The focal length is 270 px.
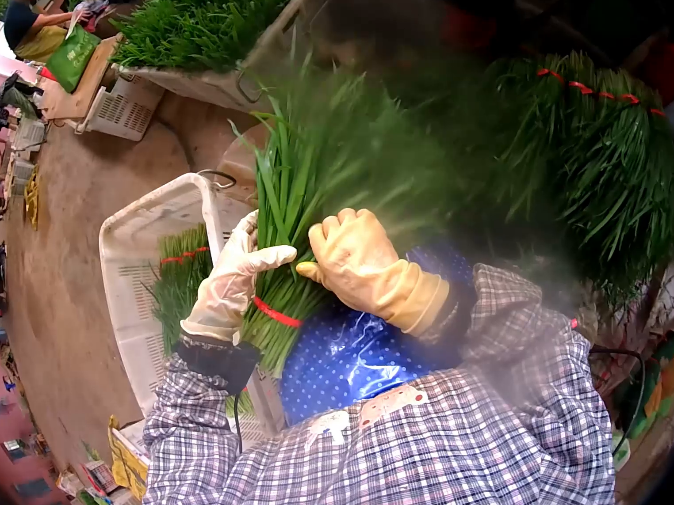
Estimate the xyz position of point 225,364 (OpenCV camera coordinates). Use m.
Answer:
(-0.134, 0.139, 0.293)

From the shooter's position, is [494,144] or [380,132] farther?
[494,144]

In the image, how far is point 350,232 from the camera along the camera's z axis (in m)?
0.277

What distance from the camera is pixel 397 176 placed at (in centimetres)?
34.3

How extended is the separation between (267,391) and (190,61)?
0.709 metres

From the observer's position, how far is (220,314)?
0.287 meters

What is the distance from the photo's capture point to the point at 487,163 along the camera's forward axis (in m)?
0.455

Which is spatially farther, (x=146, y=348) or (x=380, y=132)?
(x=146, y=348)

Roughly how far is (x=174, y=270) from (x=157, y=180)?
44.1 centimetres

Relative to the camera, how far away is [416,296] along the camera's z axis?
251 mm

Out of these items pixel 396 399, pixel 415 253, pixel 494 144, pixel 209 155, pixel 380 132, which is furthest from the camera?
pixel 209 155

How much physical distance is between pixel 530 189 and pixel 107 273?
1038 mm

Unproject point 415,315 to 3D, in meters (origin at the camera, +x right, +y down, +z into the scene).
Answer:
(0.076, 0.061, 0.251)

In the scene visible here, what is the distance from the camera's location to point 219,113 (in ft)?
2.705

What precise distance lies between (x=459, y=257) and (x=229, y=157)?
0.688 meters

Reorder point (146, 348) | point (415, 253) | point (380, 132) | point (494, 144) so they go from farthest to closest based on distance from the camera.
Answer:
point (146, 348), point (494, 144), point (415, 253), point (380, 132)

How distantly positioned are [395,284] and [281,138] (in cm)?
21.2

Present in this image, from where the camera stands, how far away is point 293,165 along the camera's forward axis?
12.03 inches

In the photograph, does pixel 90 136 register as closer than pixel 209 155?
No

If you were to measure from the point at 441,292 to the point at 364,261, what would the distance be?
84 mm

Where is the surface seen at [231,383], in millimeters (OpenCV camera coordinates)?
(-132, 170, 300)

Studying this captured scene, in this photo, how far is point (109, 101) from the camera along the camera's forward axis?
641 millimetres

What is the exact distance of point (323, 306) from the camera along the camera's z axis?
1.274ft
